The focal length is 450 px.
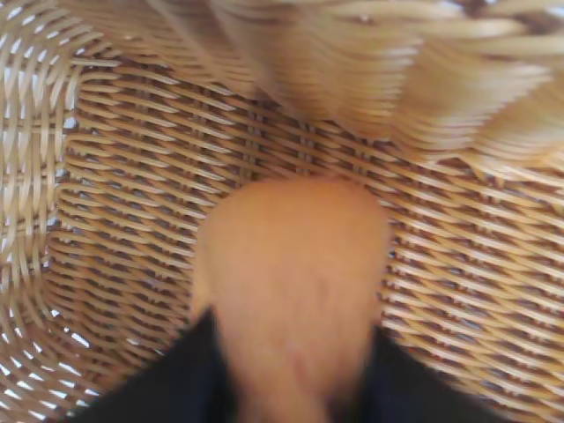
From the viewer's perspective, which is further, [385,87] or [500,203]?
[500,203]

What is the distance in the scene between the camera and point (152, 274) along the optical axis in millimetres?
183

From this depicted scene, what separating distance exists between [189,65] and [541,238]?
13.1 cm

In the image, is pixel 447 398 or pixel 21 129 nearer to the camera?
pixel 447 398

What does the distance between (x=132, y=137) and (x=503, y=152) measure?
0.431 ft

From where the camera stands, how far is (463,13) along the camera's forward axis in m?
0.08

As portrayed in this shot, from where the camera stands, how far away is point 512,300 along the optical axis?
0.509ft

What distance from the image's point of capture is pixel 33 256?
19.1 centimetres

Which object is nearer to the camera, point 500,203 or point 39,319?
point 500,203

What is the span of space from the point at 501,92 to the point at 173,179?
0.394ft

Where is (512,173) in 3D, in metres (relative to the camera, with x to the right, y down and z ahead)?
(0.072, -0.009, 0.145)

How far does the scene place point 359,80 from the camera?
0.11 metres

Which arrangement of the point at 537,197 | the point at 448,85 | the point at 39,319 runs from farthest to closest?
the point at 39,319 > the point at 537,197 > the point at 448,85

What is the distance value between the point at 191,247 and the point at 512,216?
0.12 m

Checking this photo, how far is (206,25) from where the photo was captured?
0.372 feet

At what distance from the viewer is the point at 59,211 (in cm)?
18.7

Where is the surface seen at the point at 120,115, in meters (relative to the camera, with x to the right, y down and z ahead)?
(-0.064, -0.034, 0.177)

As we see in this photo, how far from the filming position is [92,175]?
18.2 centimetres

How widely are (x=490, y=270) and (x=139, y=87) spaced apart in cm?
14.3

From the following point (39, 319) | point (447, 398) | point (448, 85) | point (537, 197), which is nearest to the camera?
point (447, 398)

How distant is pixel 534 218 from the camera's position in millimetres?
150

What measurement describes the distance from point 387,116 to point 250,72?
44mm

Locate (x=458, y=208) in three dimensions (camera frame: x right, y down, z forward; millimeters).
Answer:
(59, 2, 155)
